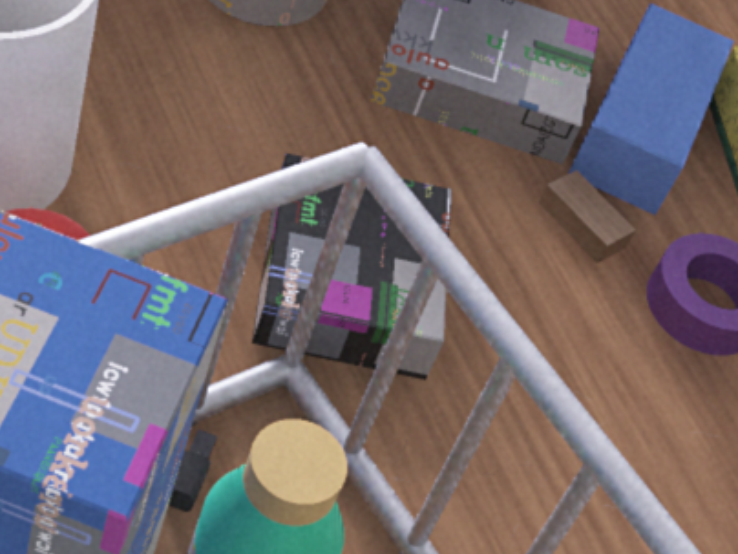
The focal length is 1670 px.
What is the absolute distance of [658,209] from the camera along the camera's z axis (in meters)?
0.796

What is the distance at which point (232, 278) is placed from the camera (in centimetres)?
59.1

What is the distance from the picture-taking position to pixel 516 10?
82.6 cm

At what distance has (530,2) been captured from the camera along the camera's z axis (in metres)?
0.877

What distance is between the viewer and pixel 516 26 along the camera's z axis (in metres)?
0.818

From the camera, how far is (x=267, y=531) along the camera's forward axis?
1.685 ft

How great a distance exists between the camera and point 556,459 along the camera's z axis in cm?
69.8

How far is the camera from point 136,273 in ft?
1.350

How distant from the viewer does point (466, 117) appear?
2.613ft
